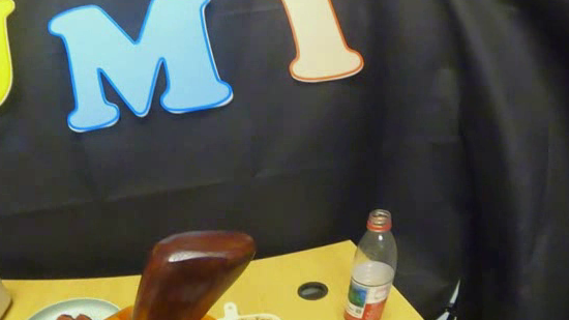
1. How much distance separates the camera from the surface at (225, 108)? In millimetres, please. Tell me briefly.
The surface at (225, 108) lies at roughly 680 millimetres from the camera.
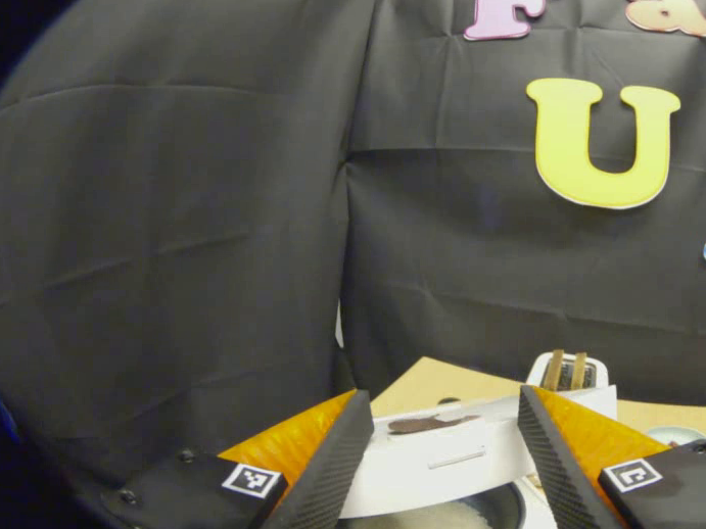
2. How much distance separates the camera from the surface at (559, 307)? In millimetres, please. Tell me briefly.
The surface at (559, 307) lies at roughly 624 millimetres from the camera.
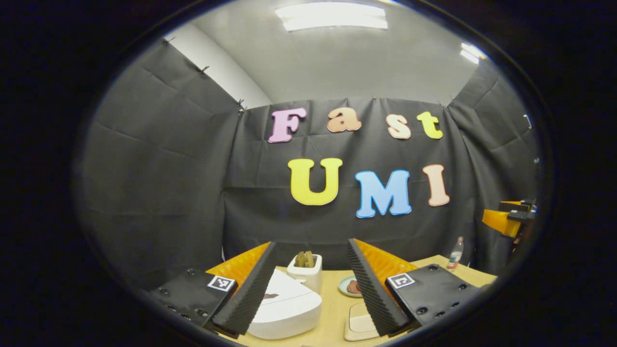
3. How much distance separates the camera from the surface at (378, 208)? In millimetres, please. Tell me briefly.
The surface at (378, 208) lies at roughly 848 millimetres from the camera.
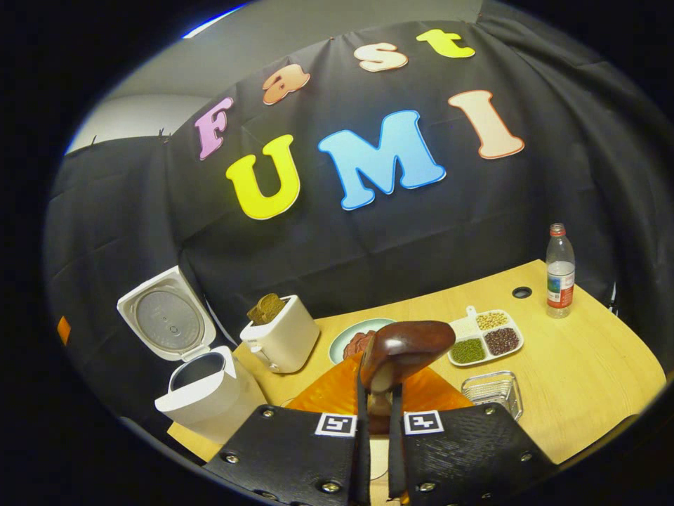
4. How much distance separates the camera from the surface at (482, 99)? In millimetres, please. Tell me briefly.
The surface at (482, 99) lies at roughly 459 millimetres from the camera.
